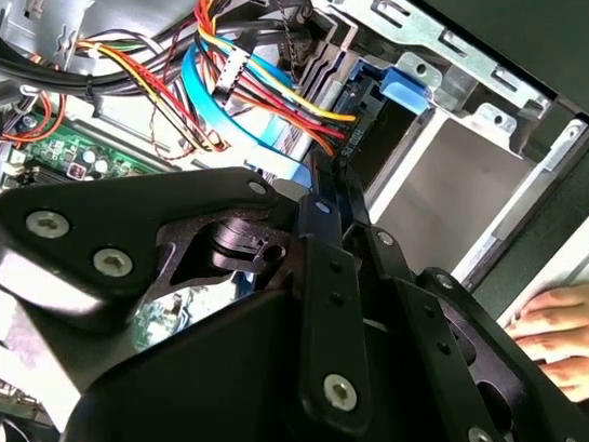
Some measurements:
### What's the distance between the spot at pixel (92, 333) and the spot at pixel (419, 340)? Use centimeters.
My estimate is 6.0 centimeters.

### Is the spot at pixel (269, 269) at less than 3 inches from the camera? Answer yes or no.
No

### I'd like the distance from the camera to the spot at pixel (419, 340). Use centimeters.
The camera is 8.5 centimeters from the spot at pixel (419, 340).

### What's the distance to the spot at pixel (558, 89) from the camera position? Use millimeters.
I'd say 140 millimeters.

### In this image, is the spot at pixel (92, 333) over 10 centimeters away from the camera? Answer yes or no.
No

